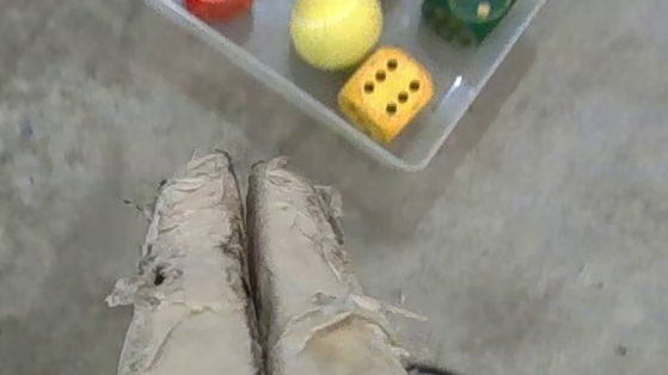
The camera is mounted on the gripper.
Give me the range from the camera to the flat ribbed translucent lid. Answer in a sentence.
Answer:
I can't answer that: there isn't a flat ribbed translucent lid in the photo.
Any yellow die in view?
Answer:
yes
